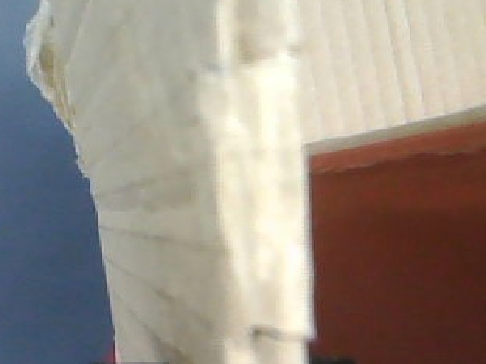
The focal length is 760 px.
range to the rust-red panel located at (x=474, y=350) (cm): 14.9
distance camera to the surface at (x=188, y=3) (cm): 7.9
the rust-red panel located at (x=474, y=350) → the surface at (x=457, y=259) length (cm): 2.2
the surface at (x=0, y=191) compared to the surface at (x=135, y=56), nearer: surface at (x=135, y=56)
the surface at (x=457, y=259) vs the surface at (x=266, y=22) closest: surface at (x=266, y=22)
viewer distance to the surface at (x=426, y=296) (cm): 15.7
